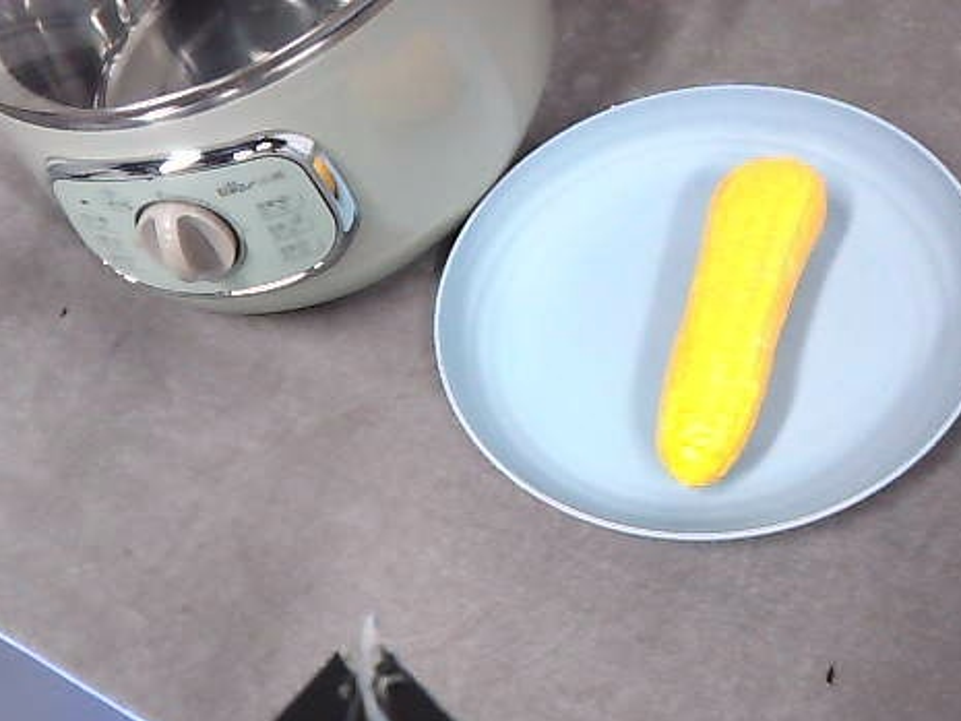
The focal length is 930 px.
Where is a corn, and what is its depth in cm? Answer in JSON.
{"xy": [767, 207], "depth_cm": 34.3}
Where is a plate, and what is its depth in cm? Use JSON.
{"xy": [569, 267], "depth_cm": 40.2}
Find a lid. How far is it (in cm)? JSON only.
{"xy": [60, 63], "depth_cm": 42.7}
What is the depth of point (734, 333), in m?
0.33
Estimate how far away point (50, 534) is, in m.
0.43
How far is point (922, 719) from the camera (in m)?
0.30
